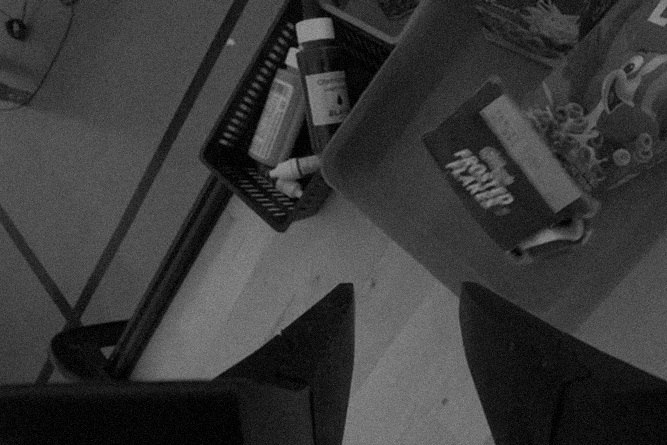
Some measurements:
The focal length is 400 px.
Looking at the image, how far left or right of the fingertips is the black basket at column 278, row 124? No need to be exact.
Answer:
Left 82 mm.
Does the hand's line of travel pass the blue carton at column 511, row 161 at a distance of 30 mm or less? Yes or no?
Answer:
No.
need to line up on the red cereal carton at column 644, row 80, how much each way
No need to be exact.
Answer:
Right 124 mm, up 56 mm.
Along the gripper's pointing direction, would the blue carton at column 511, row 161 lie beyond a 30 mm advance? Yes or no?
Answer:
Yes.
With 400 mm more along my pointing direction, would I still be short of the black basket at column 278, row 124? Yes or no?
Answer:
No.
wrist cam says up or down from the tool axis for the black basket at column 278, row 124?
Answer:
Up.
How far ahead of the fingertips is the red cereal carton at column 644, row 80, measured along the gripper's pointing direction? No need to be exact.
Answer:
110 mm.
